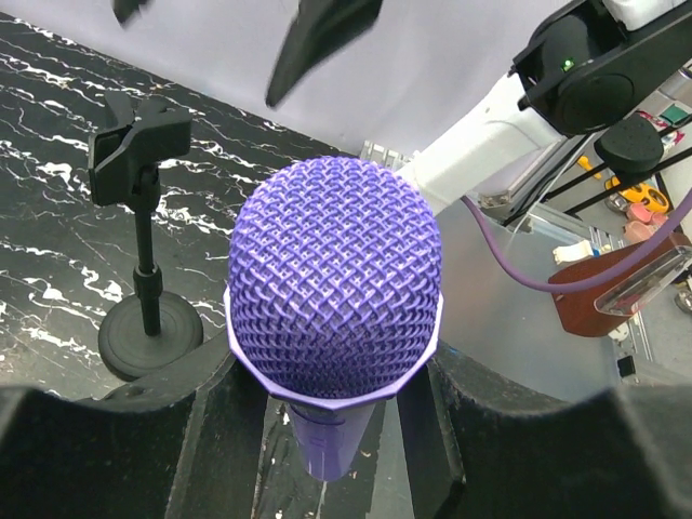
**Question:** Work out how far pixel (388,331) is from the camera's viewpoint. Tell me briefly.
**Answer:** Somewhere near 7.9 centimeters.

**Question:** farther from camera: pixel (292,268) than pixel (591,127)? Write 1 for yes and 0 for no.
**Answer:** 0

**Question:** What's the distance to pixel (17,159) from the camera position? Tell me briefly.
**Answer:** Depth: 54.7 centimeters.

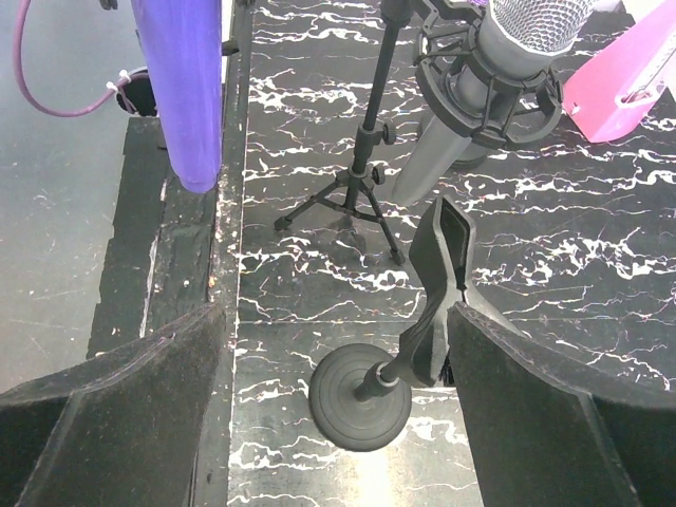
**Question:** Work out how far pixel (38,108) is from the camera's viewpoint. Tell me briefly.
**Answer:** Somewhere near 55.1 centimeters.

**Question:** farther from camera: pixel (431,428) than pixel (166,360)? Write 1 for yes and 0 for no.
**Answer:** 1

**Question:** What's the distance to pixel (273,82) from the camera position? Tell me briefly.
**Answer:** Depth: 61.9 centimeters.

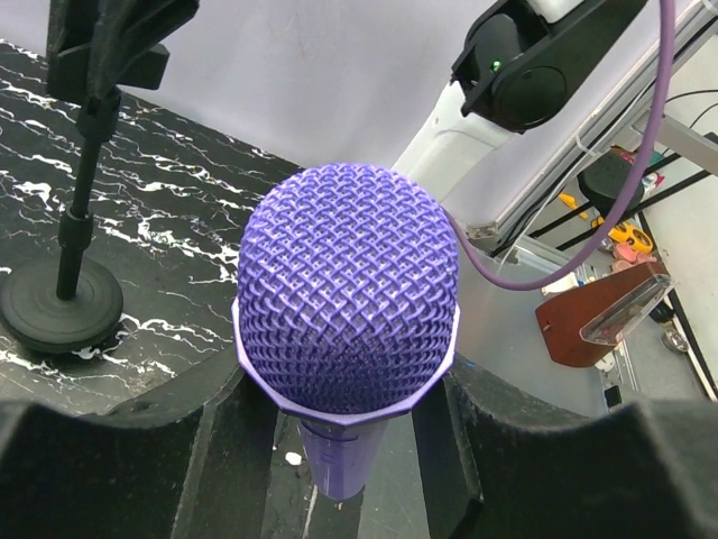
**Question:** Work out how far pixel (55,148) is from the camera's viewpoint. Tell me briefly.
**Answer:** Somewhere near 60.7 centimeters.

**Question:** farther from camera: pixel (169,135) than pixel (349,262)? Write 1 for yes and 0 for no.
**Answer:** 1

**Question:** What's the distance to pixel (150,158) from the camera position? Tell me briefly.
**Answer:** Depth: 66.1 centimeters.

